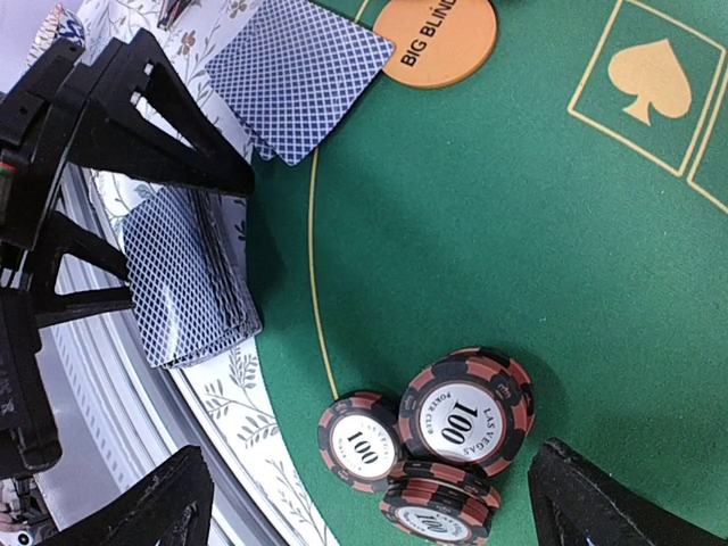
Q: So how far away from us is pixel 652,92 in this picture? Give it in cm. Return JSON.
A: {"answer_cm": 9.2}
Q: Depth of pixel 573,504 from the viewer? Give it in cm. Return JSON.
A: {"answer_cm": 7.1}
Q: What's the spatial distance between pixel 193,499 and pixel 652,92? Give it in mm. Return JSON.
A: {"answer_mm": 182}
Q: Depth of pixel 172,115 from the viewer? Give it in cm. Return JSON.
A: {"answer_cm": 13.6}
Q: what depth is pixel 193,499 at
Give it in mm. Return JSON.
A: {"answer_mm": 84}
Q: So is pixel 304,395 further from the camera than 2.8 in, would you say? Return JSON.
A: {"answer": true}
